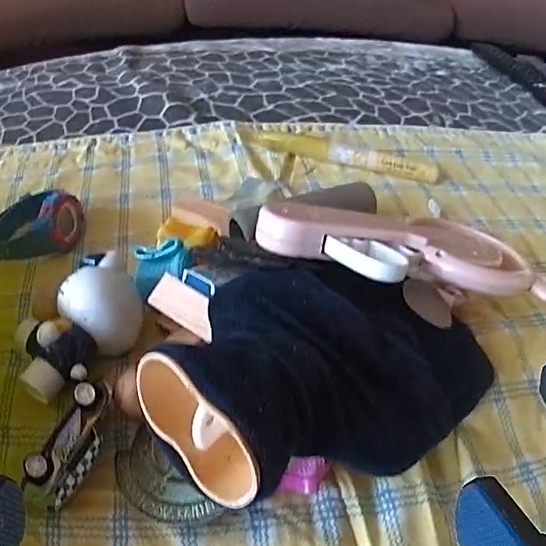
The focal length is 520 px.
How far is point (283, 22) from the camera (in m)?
0.952
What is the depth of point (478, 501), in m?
0.097
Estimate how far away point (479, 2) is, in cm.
100.8
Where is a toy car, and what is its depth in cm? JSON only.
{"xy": [68, 455], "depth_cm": 20.4}
